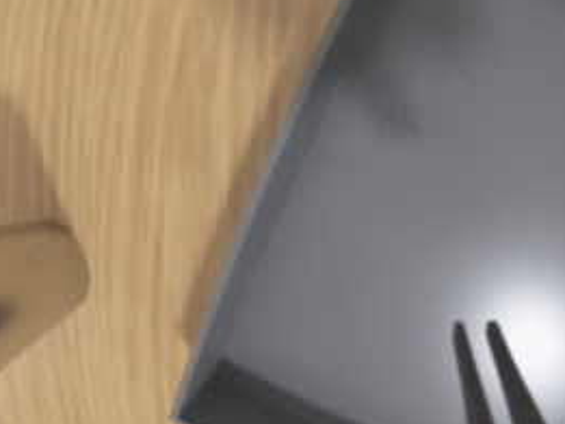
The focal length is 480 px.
camera to pixel (351, 137) distance pls
Use centimetres. Just the number.
19.1

Which is nearer in depth, pixel (141, 150) or pixel (548, 265)?
pixel (548, 265)

What's the depth to the tray at (507, 197)? Use centimetres. Just the number.
17.7

